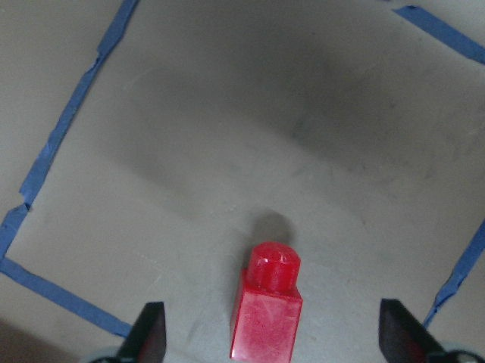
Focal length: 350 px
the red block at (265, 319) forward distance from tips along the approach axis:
1.2cm
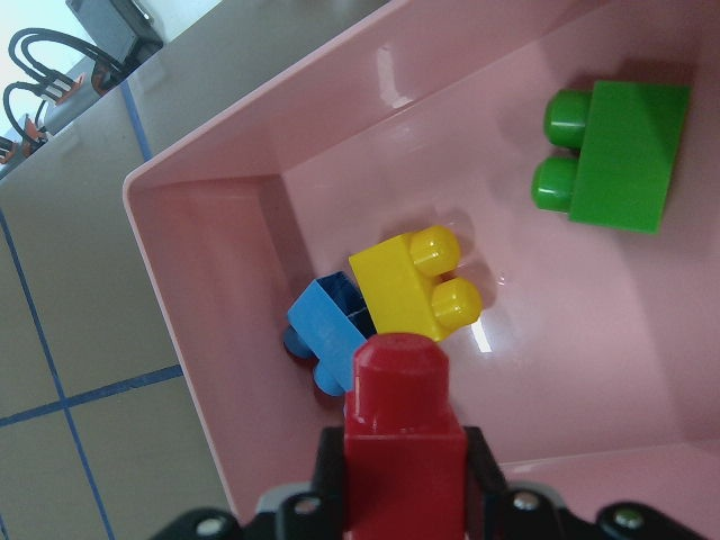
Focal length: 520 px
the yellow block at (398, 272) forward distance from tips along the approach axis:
13.7cm
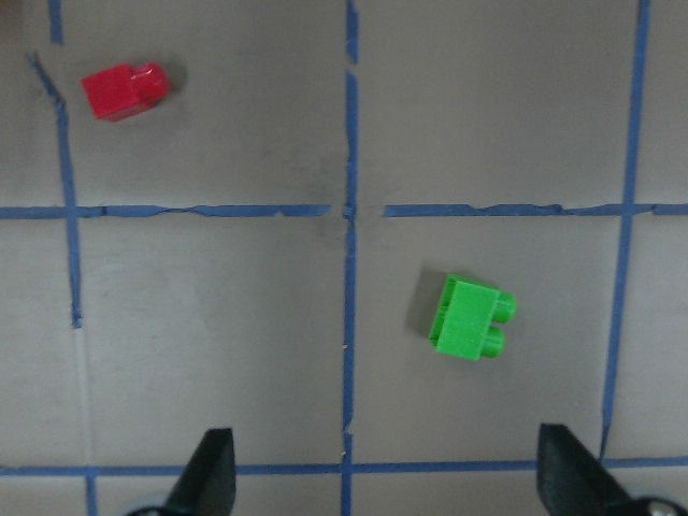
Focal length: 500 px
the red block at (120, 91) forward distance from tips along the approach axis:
23.8cm
